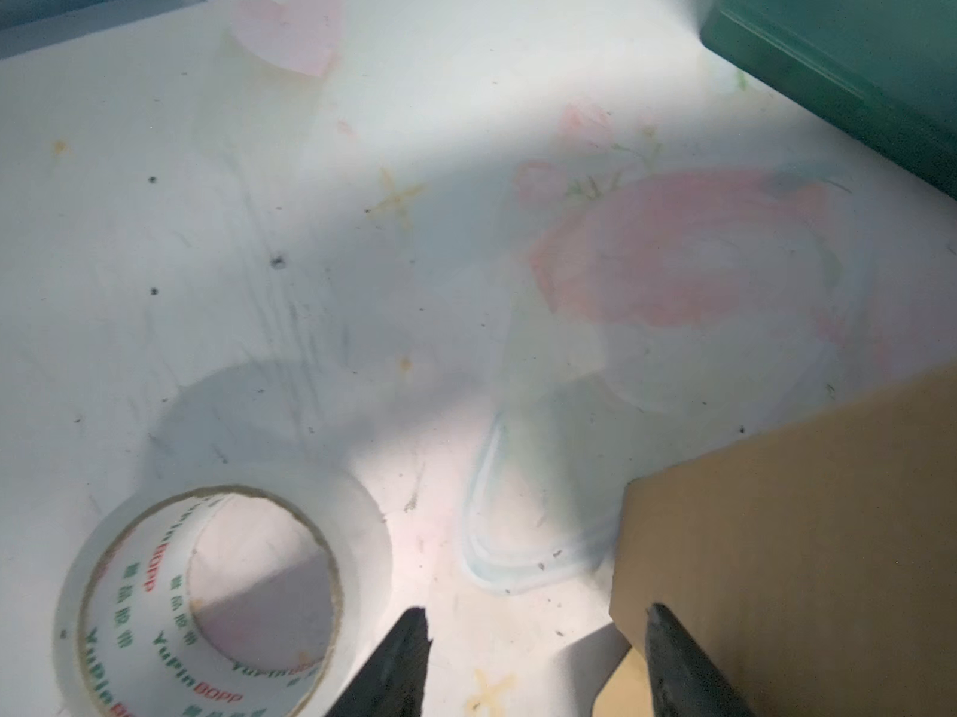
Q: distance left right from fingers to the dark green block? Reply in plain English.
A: Should be 19.7 cm right.
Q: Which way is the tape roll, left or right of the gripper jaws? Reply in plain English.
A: Left!
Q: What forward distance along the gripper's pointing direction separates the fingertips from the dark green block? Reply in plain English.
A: About 18.2 cm along the axis.
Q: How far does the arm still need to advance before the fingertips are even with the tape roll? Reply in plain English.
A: 2.6 cm in the pointing direction.
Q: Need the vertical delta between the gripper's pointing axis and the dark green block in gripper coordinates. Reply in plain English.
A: Shift 12.9 cm up to line up.
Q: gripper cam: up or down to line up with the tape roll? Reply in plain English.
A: It's down.
